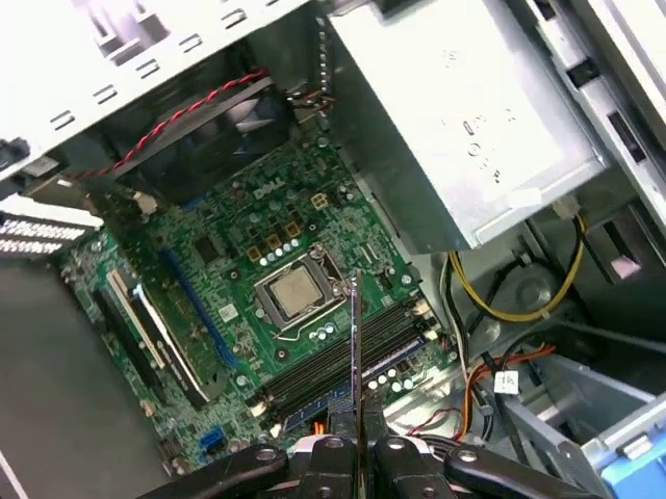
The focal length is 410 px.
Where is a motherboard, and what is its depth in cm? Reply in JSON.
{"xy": [213, 296], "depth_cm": 33.5}
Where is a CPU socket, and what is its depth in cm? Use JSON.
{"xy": [302, 290], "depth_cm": 33.0}
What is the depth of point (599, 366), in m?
0.256
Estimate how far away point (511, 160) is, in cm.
19.8
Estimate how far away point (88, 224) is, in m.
0.315
